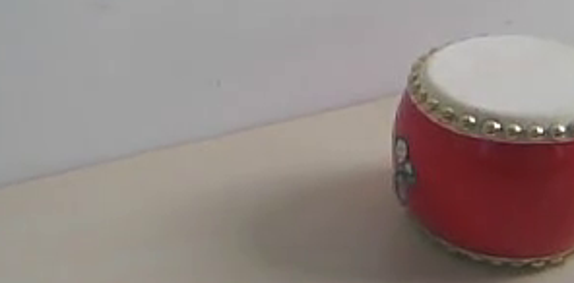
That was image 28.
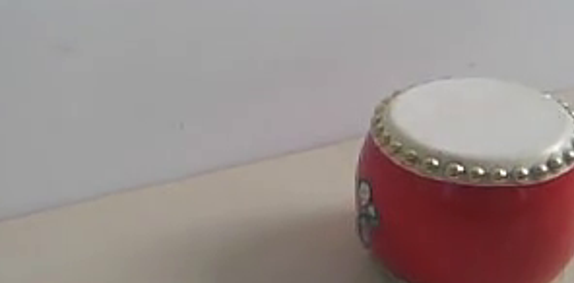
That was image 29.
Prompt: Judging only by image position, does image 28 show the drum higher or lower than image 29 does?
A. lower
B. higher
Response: B

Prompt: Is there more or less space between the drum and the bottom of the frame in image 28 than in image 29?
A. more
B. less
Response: A

